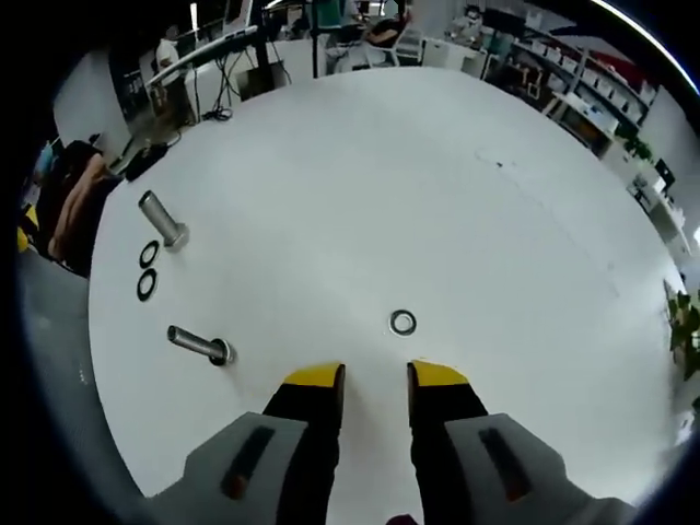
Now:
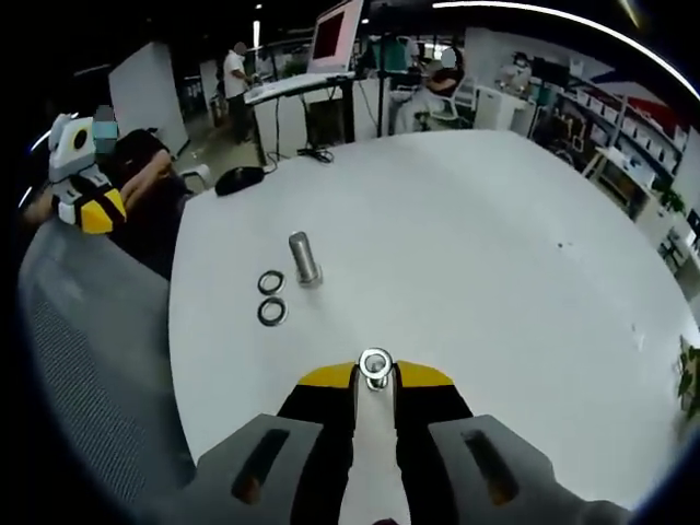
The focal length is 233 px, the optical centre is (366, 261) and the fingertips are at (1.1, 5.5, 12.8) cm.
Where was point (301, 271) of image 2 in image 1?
[163, 234]
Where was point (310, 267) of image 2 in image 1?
[170, 227]
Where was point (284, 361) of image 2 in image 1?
[154, 335]
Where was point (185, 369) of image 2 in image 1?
[99, 360]
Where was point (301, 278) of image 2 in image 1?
[165, 241]
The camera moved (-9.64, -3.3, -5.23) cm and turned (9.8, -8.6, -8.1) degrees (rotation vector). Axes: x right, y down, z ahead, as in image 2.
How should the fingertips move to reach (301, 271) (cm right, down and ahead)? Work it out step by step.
Same point in image 1: (163, 234)
Lens distortion: too large to triangulate
Estimated depth ~ 24.1 cm
Right of the camera ~ -6.9 cm
Down from the camera ~ 1.1 cm
Offset = (right, down, depth) - fingertips = (-6.9, 1.1, 24.1) - (1.1, 5.5, 12.8) = (-8.0, -4.4, 11.3) cm
Between the fingers? no
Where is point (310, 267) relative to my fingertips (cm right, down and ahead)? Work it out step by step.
Same point in image 1: (170, 227)
Lens distortion: too large to triangulate
Estimated depth ~ 23.9 cm
Right of the camera ~ -5.9 cm
Down from the camera ~ 0.6 cm
Offset = (right, down, depth) - fingertips = (-5.9, 0.6, 23.9) - (1.1, 5.5, 12.8) = (-7.0, -4.9, 11.1) cm
Between the fingers? no
